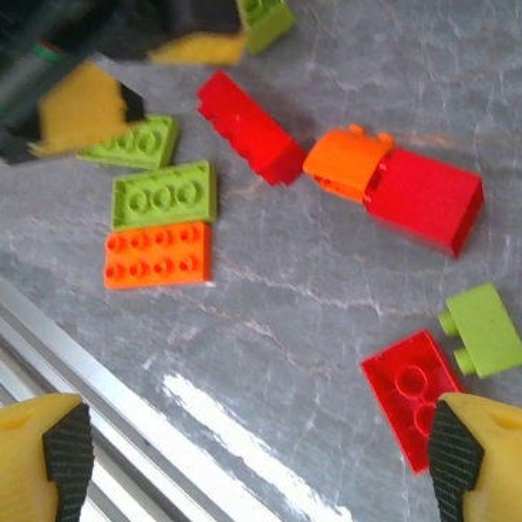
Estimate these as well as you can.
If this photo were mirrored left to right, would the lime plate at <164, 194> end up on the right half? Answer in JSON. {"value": "yes"}
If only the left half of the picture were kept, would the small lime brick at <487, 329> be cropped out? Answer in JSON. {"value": "yes"}
